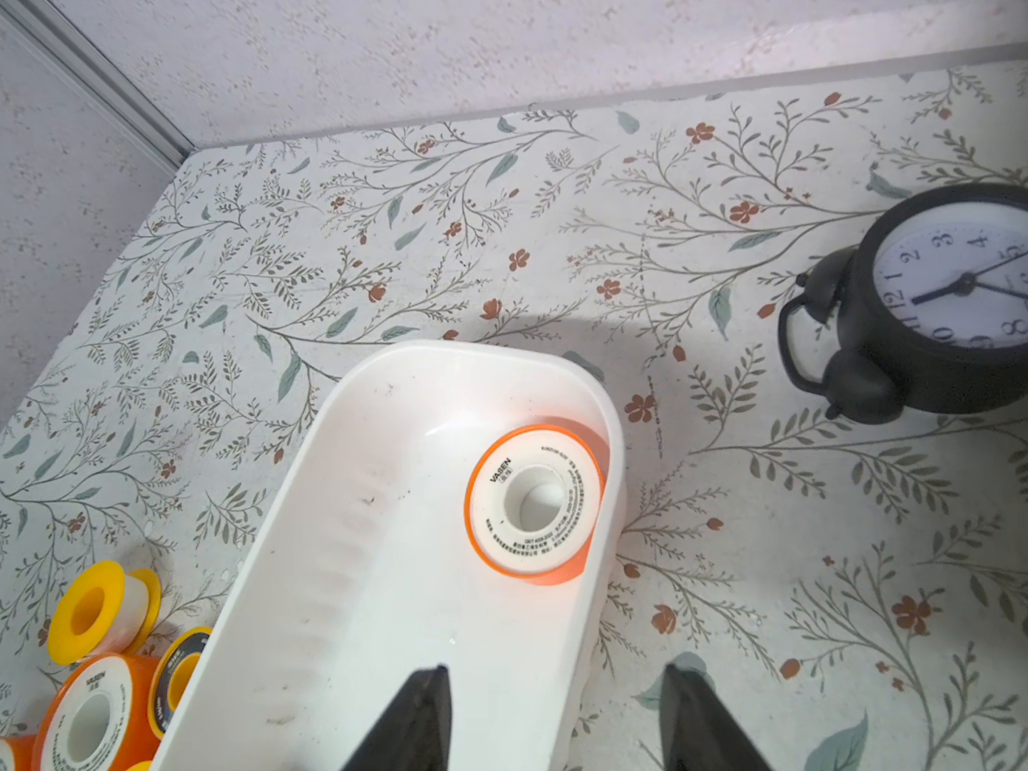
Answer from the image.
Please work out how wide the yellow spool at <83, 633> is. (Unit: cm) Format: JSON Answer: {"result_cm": 6.2}
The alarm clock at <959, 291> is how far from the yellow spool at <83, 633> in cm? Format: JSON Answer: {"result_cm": 51.0}
